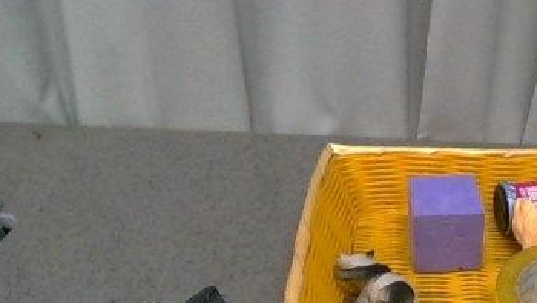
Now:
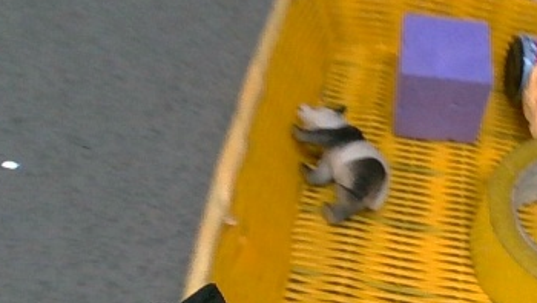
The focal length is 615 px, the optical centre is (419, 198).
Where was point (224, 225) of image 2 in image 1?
out of view
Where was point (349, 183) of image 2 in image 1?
[387, 299]
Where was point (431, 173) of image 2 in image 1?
[450, 295]
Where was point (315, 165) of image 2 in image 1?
[355, 298]
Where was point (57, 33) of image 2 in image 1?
[138, 237]
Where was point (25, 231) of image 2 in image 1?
out of view
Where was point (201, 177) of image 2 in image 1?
out of view
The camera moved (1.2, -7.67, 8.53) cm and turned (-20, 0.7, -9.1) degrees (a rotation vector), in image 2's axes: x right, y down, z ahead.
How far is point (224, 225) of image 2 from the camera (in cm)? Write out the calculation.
In image 1: out of view, so can't triangulate
Estimated depth ≈ 28.7 cm
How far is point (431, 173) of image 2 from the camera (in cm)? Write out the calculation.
In image 1: (450, 295)
Lens distortion: small
Without the rotation = (450, 295) rotated by (20, -0.7, 9.1) degrees = (444, 82)
Disparity in y = 82 − 173 = -91 px
Pixels from centre = 82 − 198 = -116 px
Depth = (focal length × move down − pixels from centre × move ahead) / disparity = (615 × (-7.67) − (-116) × 8.53) / (-91) = (-4717.05 − (-989.48)) / (-91) = -3727.57 / (-91) = 41.0 cm
